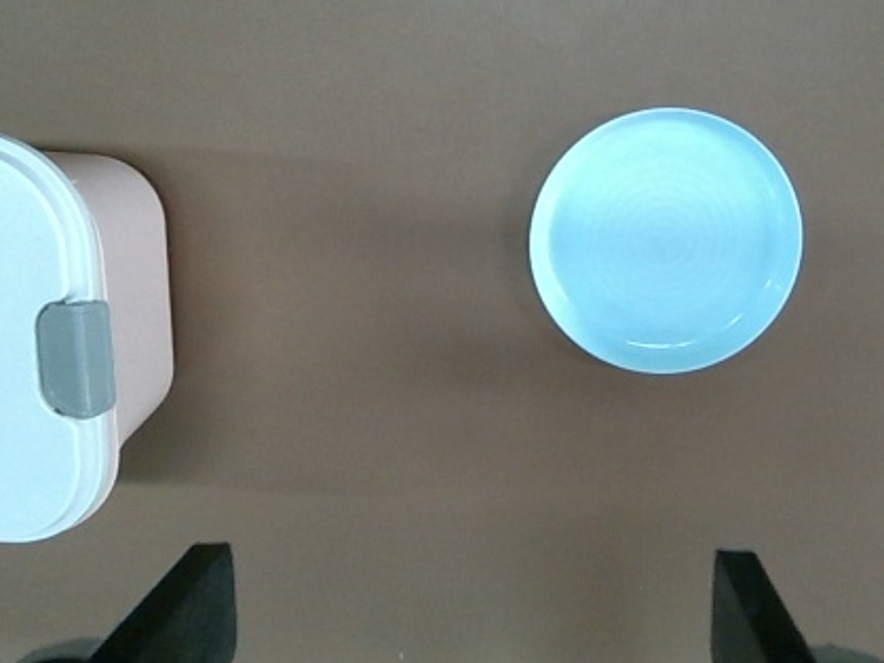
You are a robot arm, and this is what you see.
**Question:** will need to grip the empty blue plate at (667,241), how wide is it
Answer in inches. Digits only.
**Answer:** 7.3

